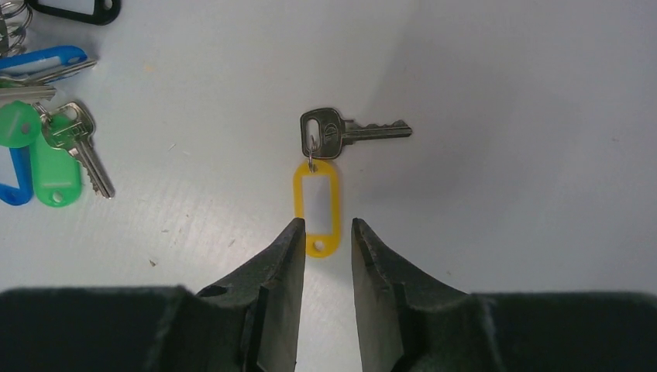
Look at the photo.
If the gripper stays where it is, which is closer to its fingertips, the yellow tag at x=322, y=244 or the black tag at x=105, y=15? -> yellow tag
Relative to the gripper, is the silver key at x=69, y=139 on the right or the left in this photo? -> left
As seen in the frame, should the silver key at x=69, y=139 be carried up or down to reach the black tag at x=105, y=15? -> up
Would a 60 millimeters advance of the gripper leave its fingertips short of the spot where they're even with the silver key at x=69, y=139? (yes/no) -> No
